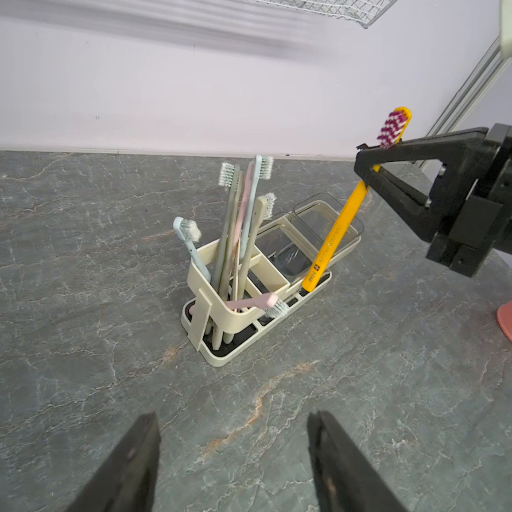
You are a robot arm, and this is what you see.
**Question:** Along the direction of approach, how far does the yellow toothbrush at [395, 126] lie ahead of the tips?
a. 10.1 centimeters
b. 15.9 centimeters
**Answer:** b.

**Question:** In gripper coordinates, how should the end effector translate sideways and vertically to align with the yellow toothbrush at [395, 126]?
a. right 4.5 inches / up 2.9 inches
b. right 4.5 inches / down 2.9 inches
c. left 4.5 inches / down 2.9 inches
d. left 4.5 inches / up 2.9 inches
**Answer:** a.

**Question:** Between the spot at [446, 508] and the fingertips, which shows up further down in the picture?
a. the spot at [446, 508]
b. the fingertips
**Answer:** a.

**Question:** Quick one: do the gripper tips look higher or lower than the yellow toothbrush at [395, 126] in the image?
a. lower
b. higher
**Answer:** a.

